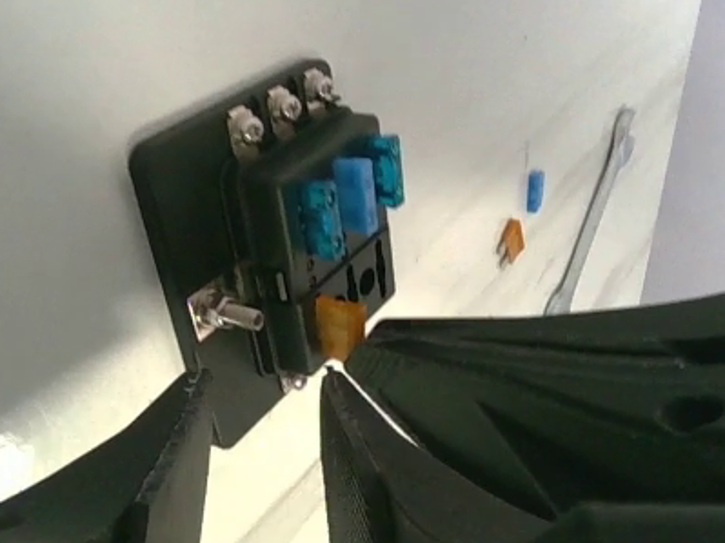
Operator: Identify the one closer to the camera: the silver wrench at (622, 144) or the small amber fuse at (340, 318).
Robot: The small amber fuse is closer to the camera.
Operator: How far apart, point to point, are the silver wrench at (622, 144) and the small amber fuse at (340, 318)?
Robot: That's roughly 0.387 meters.
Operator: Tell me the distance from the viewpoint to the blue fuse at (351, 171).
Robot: That's 0.167 meters.
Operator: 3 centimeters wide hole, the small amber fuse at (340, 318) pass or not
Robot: Yes
